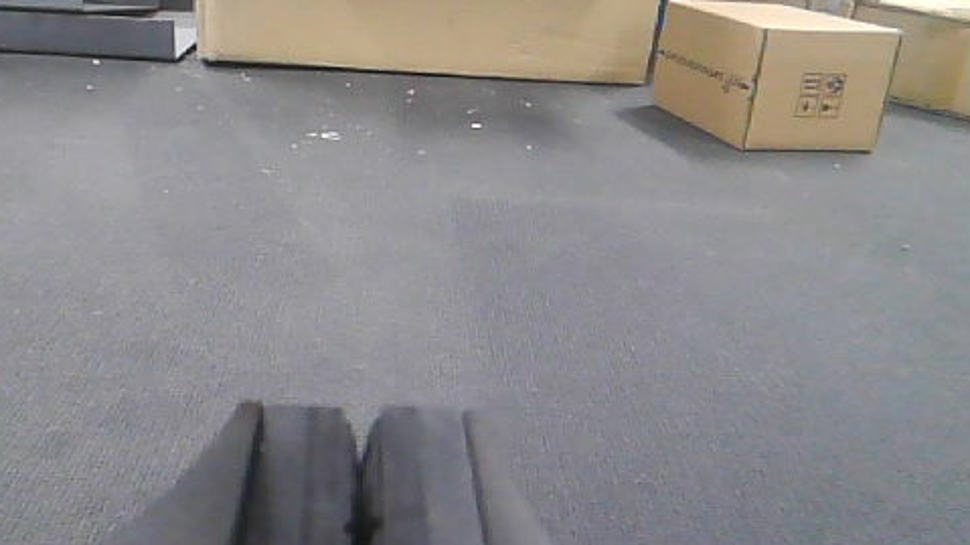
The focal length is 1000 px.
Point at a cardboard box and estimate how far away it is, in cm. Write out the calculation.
Pixel: (770, 78)
Opposite edges: (656, 56), (882, 101)
Size in pixels = √((882 − 656)² + (101 − 56)²) = 230 px
Actual size ≈ 18.4 cm
Distance = focal length × actual size ÷ size in pixels = 1000 × 18.4 ÷ 230 = 80.0 cm
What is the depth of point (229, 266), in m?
0.52
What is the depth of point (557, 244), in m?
0.58
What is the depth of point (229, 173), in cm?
66.6
